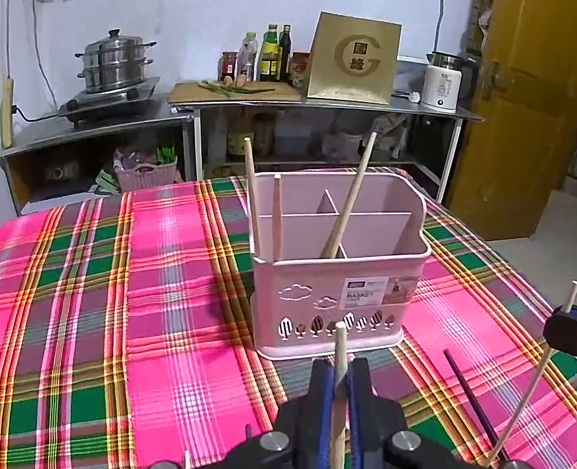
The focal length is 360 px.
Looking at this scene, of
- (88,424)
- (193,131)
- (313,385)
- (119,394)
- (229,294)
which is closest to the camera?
(313,385)

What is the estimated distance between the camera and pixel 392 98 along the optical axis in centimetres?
134.1

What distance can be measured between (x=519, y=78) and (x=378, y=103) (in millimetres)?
753

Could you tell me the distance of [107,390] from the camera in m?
0.27

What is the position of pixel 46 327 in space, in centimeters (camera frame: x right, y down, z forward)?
(-27.5, 9.2, 32.8)

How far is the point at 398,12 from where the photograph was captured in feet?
4.64

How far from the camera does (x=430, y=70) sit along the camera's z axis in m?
1.21

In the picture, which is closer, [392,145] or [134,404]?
[134,404]

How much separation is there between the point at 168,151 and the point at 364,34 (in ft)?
2.48

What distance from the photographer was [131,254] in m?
0.44

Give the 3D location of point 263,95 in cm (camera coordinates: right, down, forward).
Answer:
(-9.2, -46.7, 115.2)

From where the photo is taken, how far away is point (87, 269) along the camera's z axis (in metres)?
0.41

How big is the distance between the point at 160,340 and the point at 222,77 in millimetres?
1365

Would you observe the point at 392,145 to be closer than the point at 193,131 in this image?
No

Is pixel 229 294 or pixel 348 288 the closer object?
pixel 348 288

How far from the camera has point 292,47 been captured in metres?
1.45

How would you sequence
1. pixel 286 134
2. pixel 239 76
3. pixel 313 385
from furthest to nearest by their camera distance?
pixel 286 134, pixel 239 76, pixel 313 385

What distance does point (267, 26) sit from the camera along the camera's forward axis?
137.6cm

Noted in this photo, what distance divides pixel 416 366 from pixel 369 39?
1.09m

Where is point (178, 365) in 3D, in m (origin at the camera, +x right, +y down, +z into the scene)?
(-0.103, 0.116, 0.303)

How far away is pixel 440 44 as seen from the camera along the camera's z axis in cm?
153.4

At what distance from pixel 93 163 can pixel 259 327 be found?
115.8cm

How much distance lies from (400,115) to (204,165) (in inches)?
33.53
